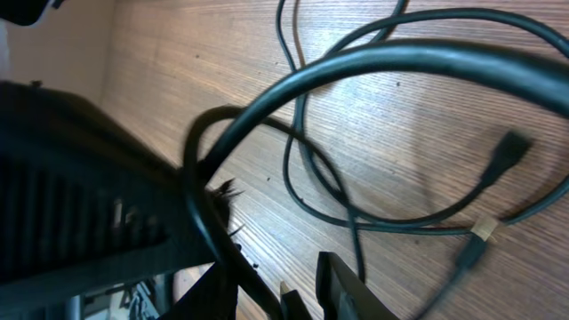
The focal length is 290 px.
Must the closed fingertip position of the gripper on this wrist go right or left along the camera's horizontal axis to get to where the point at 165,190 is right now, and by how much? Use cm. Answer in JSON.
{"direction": "left", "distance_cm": 3.1}

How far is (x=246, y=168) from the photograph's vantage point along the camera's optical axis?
0.35 meters

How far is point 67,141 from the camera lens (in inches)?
2.85

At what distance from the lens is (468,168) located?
7.86 inches

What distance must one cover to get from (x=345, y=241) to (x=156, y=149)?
384 mm

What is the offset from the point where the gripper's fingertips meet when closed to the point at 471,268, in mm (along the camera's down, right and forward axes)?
(40, 132, 103)

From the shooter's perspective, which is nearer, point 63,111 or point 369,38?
point 63,111

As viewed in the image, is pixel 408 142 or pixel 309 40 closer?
pixel 408 142

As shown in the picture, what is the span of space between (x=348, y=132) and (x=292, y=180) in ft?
0.26

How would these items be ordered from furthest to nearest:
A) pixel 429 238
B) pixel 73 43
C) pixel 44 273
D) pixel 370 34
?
pixel 73 43 → pixel 370 34 → pixel 429 238 → pixel 44 273

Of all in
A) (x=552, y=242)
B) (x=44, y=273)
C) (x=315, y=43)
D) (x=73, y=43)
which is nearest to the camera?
(x=44, y=273)

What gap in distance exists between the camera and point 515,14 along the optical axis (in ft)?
0.60

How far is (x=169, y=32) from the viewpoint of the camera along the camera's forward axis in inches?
19.14

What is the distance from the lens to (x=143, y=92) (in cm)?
54.9

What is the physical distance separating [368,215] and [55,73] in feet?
2.37

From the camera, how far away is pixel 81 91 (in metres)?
0.67

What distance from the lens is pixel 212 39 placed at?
0.40 meters

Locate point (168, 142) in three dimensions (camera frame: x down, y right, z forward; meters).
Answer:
(-0.028, -0.189, 0.481)

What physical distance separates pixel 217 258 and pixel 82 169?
0.04 meters

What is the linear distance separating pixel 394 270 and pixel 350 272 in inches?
7.19

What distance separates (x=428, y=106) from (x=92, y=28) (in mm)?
728

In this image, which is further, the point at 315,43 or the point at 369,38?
the point at 315,43

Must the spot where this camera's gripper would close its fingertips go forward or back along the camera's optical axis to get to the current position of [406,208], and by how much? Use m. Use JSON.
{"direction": "forward", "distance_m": 0.133}

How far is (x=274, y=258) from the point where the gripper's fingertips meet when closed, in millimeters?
237

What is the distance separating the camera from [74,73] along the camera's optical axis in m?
0.65

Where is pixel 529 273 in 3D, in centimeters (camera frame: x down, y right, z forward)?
(7.1, 15.5, 17.8)

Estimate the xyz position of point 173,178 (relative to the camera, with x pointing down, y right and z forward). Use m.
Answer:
(0.006, -0.032, 0.086)
